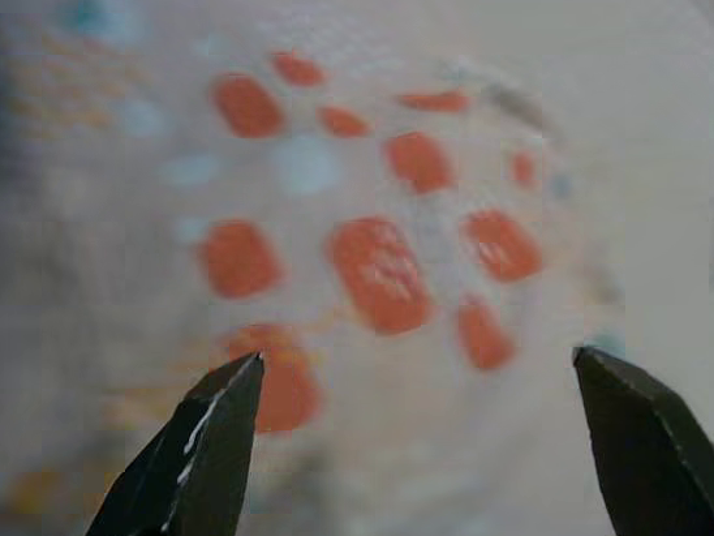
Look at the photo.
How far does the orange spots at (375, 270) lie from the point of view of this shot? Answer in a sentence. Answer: It's roughly 0.191 m from the lens.
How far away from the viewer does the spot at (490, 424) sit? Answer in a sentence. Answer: That's 0.181 m.
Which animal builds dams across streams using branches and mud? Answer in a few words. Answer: The beaver.
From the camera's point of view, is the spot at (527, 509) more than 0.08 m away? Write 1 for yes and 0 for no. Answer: 1
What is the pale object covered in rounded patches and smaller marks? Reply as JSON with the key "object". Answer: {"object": "a blurry patterned item, possibly fabric or a soft bag"}
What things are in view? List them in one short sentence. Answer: In view are a blurry, pale patterned item, a plain light surface and two gripper fingers.
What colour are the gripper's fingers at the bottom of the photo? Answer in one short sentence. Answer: The gripper's fingers are black.
